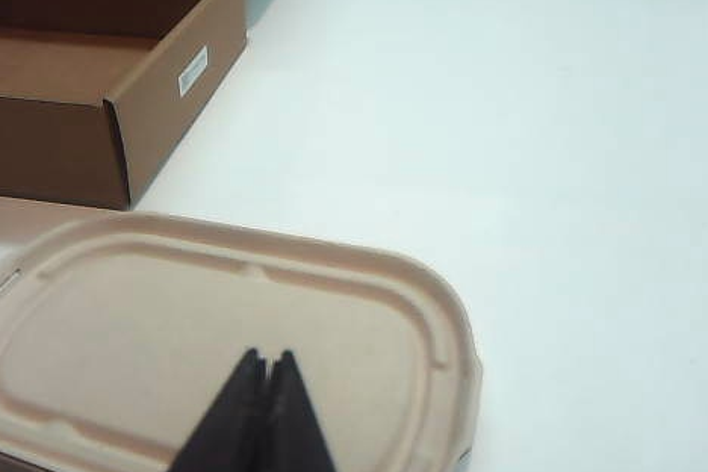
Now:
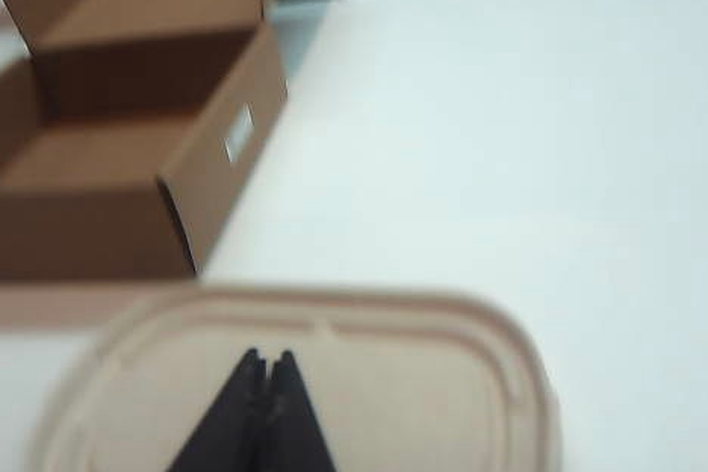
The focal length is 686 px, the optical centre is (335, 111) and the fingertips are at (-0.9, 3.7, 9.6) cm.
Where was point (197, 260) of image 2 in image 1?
[133, 190]
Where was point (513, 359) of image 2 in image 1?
[441, 323]
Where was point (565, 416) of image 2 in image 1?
[486, 380]
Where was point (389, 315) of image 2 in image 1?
[324, 267]
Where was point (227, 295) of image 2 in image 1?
[162, 228]
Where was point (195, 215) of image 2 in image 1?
[138, 145]
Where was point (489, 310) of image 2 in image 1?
[424, 276]
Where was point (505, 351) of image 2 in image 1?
[434, 314]
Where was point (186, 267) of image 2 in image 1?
[121, 194]
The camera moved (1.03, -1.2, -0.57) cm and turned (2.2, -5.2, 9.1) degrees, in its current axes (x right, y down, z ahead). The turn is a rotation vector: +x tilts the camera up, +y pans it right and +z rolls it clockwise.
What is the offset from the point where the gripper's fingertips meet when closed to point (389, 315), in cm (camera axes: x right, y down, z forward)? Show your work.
Match in image 1: (324, 267)
Lens distortion: small
With the camera's turn undone = (324, 267) rotated by (-2.2, 5.2, -9.1) degrees = (414, 290)
Shift in x = 414 - 389 = 25 px
Pixels from centre = 414 - 335 = 79 px
Depth = (focal length * move right - pixels from centre * move ahead) / shift = (686 * 1.03 - 79 * (-0.57)) / 25 = (706.58 - (-45.03)) / 25 = 751.61 / 25 = 30.1 cm
Right of the camera = (x - centre x) * depth / focal length = (389 - 335) * 30.1 / 686 = 2.4 cm
Down from the camera = (y - centre y) * depth / focal length = (315 - 111) * 30.1 / 686 = 9.0 cm
From the fingertips = (right, down, depth) - fingertips = (2.4, 9.0, 30.1) - (-0.9, 3.7, 9.6) = (3.3, 5.3, 20.5) cm
Between the fingers? no
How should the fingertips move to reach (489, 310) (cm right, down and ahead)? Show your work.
Match in image 1: (424, 276)
Lens distortion: small
With the camera's turn undone = (424, 276) rotated by (-2.2, 5.2, -9.1) degrees = (517, 286)
Shift in x = 517 - 489 = 28 px
Pixels from centre = 517 - 335 = 182 px
Depth = (focal length * move right - pixels from centre * move ahead) / shift = (686 * 1.03 - 182 * (-0.57)) / 28 = (706.58 - (-103.74)) / 28 = 810.32 / 28 = 28.9 cm
Right of the camera = (x - centre x) * depth / focal length = (489 - 335) * 28.9 / 686 = 6.5 cm
Down from the camera = (y - centre y) * depth / focal length = (310 - 111) * 28.9 / 686 = 8.4 cm
From the fingertips = (right, down, depth) - fingertips = (6.5, 8.4, 28.9) - (-0.9, 3.7, 9.6) = (7.4, 4.7, 19.3) cm
Between the fingers? no
